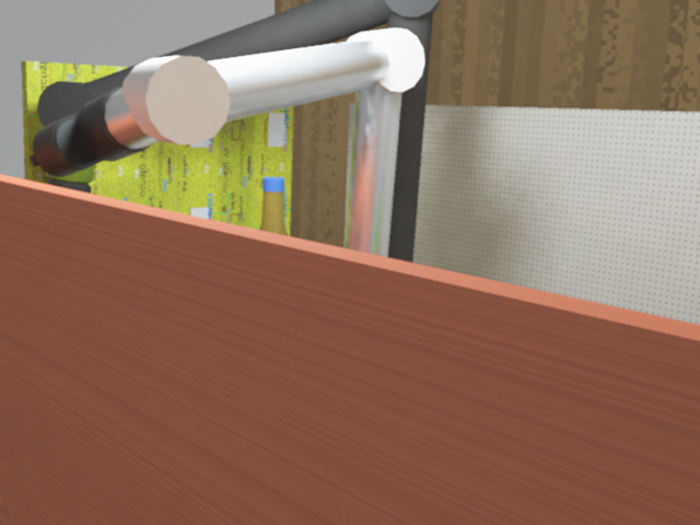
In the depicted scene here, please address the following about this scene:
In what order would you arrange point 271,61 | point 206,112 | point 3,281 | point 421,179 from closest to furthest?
point 3,281 → point 206,112 → point 271,61 → point 421,179

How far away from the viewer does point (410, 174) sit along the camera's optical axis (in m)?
1.27

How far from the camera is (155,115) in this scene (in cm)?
73.6

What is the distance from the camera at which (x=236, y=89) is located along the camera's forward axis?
0.82 meters

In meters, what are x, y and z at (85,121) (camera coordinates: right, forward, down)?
(-0.258, 0.827, -0.137)

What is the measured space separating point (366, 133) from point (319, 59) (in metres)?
0.18

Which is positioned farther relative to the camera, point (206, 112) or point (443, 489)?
point (206, 112)

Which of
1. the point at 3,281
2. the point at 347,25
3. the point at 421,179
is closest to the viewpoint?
the point at 3,281

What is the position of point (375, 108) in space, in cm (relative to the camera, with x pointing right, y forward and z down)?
(3.3, 110.1, -19.7)

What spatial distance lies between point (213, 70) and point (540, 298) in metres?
0.52

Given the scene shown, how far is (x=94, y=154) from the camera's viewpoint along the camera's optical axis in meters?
0.84

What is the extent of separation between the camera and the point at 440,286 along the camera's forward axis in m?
0.33

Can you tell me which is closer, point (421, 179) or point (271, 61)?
point (271, 61)

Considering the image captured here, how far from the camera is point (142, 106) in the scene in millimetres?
742

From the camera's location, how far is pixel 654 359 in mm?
270

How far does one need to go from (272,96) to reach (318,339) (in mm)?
530

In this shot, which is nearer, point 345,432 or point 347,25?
point 345,432

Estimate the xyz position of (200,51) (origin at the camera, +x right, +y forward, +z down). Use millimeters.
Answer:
(-220, 1256, -311)

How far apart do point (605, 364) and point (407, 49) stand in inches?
33.88

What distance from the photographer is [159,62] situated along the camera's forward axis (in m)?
0.75

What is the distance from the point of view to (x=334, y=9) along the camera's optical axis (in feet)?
4.03

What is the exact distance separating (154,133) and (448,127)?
0.99 metres

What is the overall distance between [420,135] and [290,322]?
900 mm
